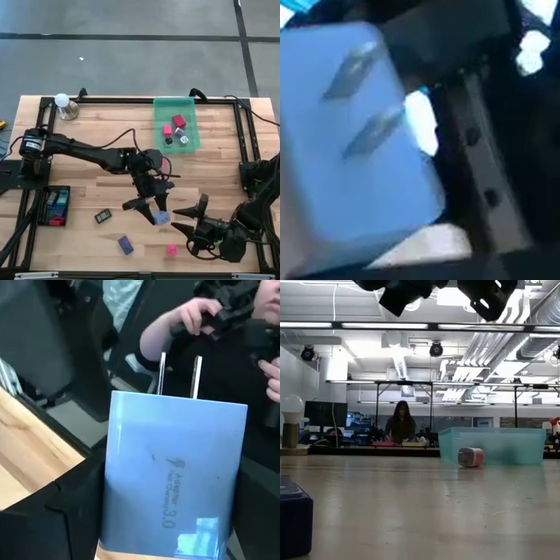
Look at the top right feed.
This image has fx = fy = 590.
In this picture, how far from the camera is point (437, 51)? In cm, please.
About 17 centimetres

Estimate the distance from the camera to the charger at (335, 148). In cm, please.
About 12 centimetres

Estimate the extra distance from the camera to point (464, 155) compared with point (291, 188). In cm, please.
About 8 centimetres

